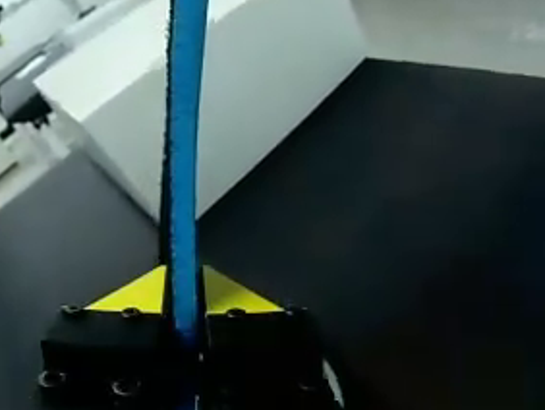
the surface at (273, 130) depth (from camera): 15.6in
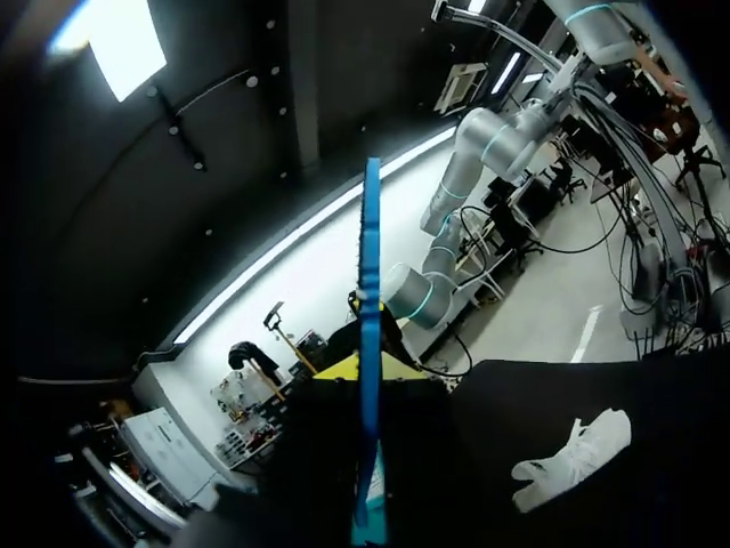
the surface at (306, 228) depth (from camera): 123.2in
